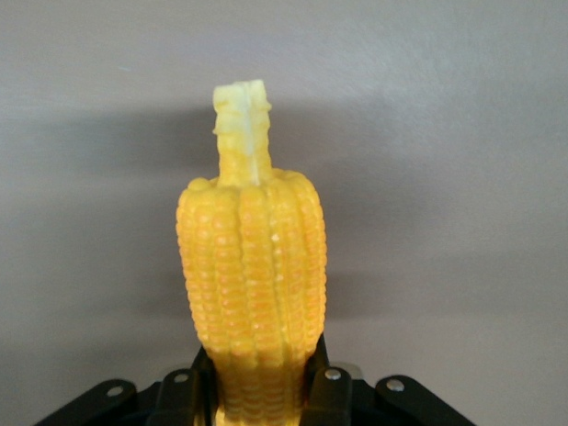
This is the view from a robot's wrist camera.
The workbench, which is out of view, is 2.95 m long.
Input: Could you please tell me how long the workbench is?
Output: 2.95 m
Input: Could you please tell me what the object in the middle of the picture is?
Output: An ear of corn
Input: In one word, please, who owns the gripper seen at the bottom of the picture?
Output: Unknown
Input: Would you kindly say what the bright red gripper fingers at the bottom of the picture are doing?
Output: The gripper fingers are black, not red, and they are holding the object between them.
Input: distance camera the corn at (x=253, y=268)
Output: The corn at (x=253, y=268) lies at roughly 11.1 centimetres from the camera.
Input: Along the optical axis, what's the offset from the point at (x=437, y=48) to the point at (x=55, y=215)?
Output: Along the optical axis, the point at (x=55, y=215) is offset behind the point at (x=437, y=48) by 3.1 centimetres.
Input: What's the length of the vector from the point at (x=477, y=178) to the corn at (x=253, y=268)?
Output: A straight line from the point at (x=477, y=178) to the corn at (x=253, y=268) would be 12.8 centimetres long.
